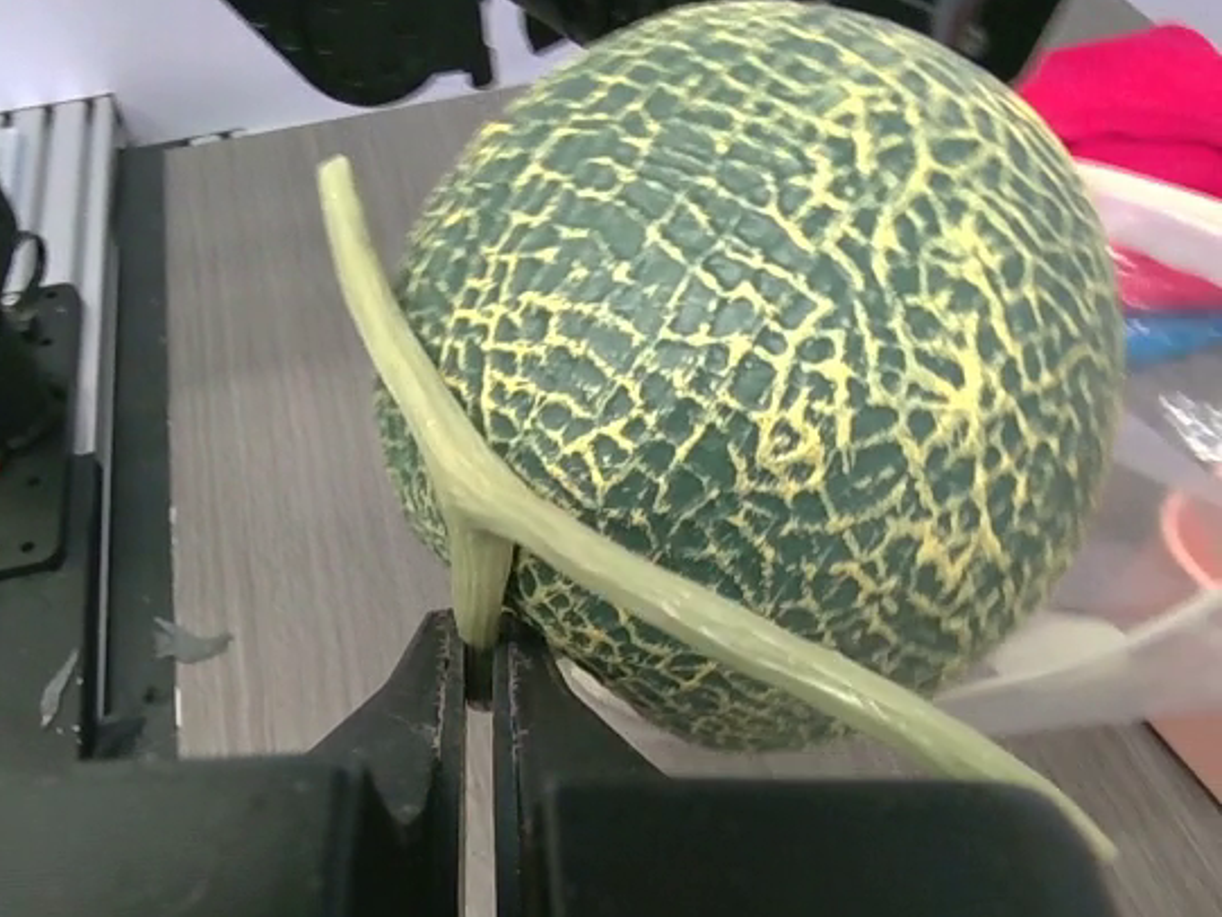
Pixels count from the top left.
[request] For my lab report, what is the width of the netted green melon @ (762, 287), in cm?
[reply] It's about 10.3 cm across.
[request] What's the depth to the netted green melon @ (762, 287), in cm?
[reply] The camera is 10.6 cm from the netted green melon @ (762, 287).
